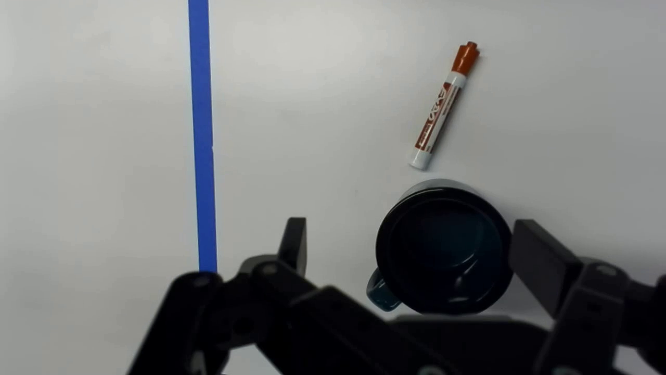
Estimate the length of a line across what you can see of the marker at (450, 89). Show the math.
Physical size ~ 12.3 cm
Endpoints: (415, 167), (472, 42)
Apparent size = sqrt((472 - 415)**2 + (167 - 42)**2) = 137 px
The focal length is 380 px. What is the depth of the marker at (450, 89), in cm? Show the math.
Depth = focal length * physical size / apparent size = 380 * 12.3 / 137 = 34.1 cm
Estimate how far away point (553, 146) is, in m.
0.348
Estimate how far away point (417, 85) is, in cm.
36.7
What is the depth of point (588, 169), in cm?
34.4
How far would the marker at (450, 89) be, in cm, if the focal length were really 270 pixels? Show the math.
Depth = focal length * physical size / apparent size = 270 * 12.3 / 137 = 24.2 cm
